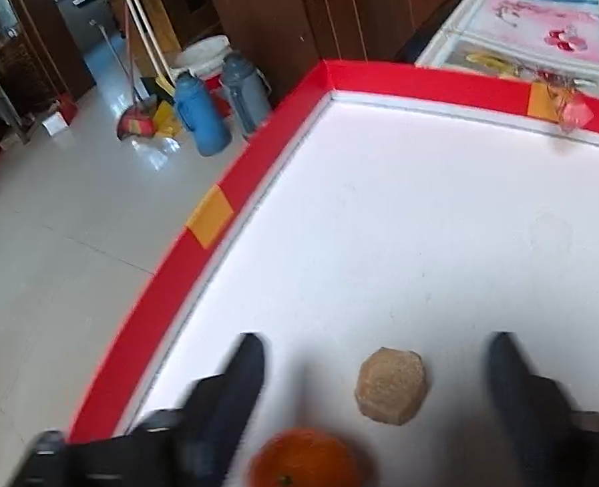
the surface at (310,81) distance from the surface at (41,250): 190.4 cm
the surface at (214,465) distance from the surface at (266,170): 15.7 cm
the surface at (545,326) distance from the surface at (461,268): 4.2 cm
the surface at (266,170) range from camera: 21.0 cm
